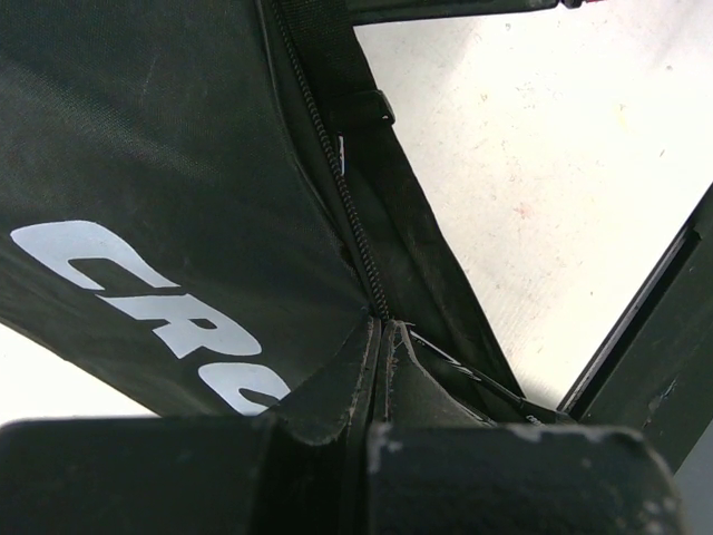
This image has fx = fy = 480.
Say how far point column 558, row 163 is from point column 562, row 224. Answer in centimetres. about 4.2 cm
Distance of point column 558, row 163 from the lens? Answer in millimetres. about 312 mm
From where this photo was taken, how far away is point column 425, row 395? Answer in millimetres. about 86 mm
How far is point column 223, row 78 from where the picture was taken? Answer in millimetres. about 197 mm
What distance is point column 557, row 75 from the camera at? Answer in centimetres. about 29.8 cm
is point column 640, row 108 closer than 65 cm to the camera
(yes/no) yes
